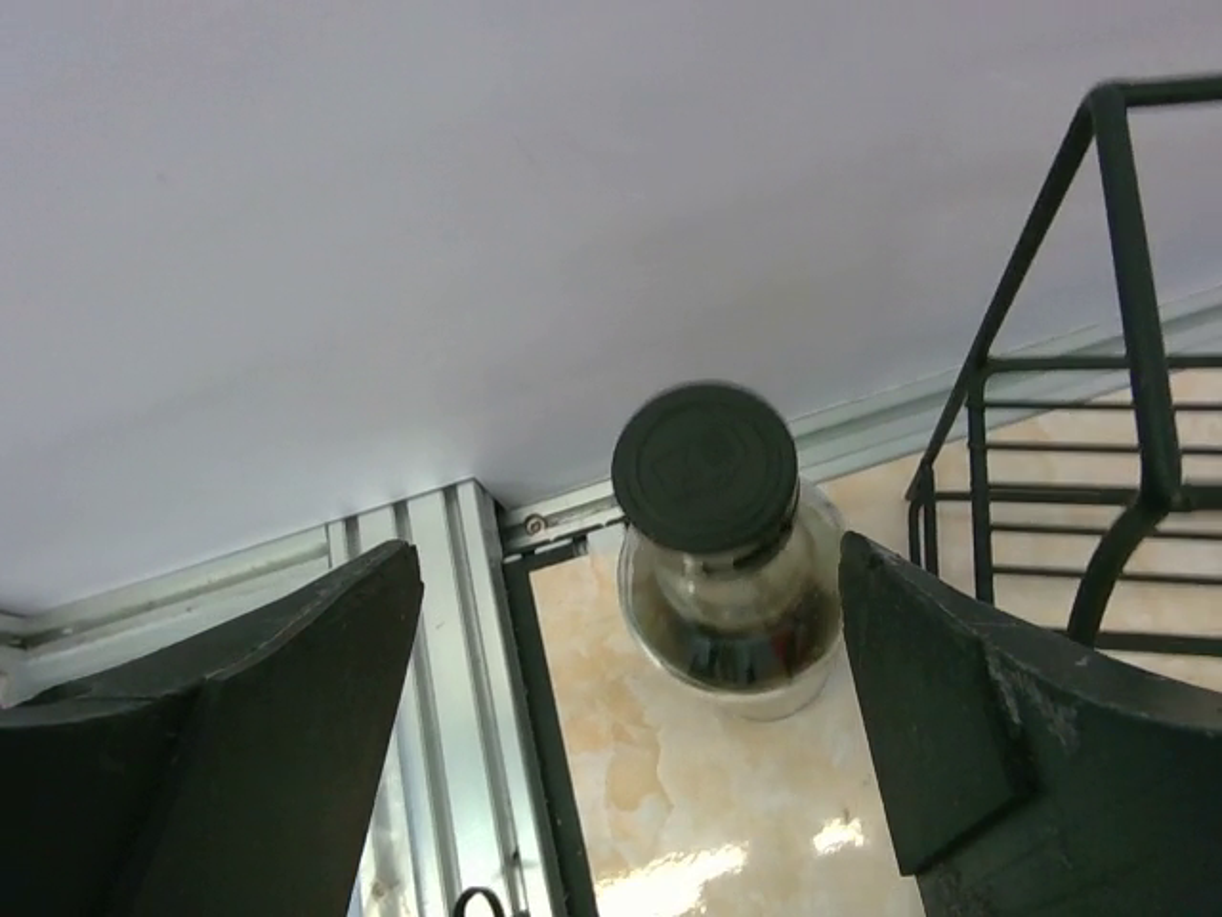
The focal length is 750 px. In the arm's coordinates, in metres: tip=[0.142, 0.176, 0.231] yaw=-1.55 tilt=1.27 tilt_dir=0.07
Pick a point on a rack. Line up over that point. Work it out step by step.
Rack: at (1159, 495)
Spot straight below the gripper: (651, 596)
Error right in the image ≈ 0.087 m
Error up in the image ≈ -0.002 m
Image right, in the arm's axes = (cos(yaw), sin(yaw)) = (cos(-1.55), sin(-1.55)) = (0.021, -1.000)
Image up, in the arm's axes = (-sin(yaw), cos(yaw)) = (1.000, 0.021)
Move = error right · image right + error up · image up = 0.087 · (0.021, -1.000) + (-0.002) · (1.000, 0.021) = (0.000, -0.087) m
Goal = tip + move = (0.142, 0.176) + (0.000, -0.087) = (0.142, 0.089) m
Distance to move = √(0.000² + (-0.087)²) = 0.087 m
Lined up before moving (within 0.02 m)? 0.087 ≥ 0.02, so no
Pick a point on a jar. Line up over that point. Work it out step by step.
Jar: at (732, 543)
Spot straight below the gripper: (651, 596)
Error right in the image ≈ 0.022 m
Error up in the image ≈ -0.006 m (measured parallel to the ground, though from here the point appears above the landing spot)
Image right, in the arm's axes = (cos(yaw), sin(yaw)) = (cos(-1.55), sin(-1.55)) = (0.021, -1.000)
Image up, in the arm's axes = (-sin(yaw), cos(yaw)) = (1.000, 0.021)
Move = error right · image right + error up · image up = 0.022 · (0.021, -1.000) + (-0.006) · (1.000, 0.021) = (-0.006, -0.022) m
Goal = tip + move = (0.142, 0.176) + (-0.006, -0.022) = (0.136, 0.154) m
Distance to move = √((-0.006)² + (-0.022)²) = 0.023 m
Lined up before moving (within 0.02 m)? 0.023 ≥ 0.02, so no
